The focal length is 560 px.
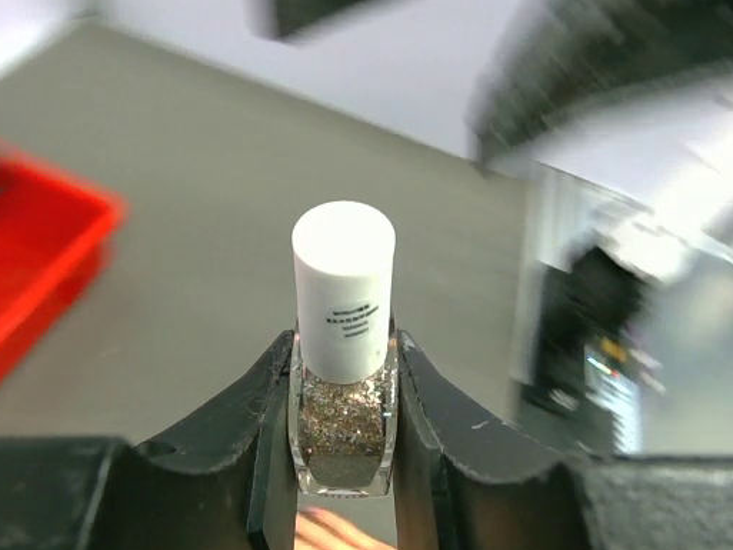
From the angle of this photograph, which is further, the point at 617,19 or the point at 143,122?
the point at 143,122

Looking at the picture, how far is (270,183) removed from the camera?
2.221ft

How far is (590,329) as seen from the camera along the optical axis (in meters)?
0.588

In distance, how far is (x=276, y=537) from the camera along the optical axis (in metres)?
0.099

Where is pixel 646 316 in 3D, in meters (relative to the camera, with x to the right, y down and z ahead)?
(0.341, 0.051, 0.694)

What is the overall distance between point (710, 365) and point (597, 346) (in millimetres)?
163

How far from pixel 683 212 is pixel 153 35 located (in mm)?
758

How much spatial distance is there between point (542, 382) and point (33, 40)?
2.583ft

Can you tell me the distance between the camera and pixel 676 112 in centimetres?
74.1

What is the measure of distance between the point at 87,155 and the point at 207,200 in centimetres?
15.2

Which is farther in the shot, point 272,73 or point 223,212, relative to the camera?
point 272,73

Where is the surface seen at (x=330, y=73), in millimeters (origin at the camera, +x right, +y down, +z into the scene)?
(-52, -290, 799)

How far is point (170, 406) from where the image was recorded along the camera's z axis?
474 millimetres

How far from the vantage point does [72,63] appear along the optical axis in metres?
0.729

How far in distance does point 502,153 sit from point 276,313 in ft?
1.608

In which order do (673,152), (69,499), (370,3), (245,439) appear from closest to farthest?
(69,499)
(245,439)
(370,3)
(673,152)

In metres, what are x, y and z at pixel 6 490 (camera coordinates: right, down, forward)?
(-0.021, 0.013, 0.031)

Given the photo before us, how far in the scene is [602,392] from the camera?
598 mm

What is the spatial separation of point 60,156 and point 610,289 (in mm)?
602

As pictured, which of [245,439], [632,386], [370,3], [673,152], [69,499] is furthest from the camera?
[673,152]

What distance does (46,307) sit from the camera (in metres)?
0.460

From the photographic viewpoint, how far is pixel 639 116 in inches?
29.90

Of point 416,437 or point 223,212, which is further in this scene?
point 223,212
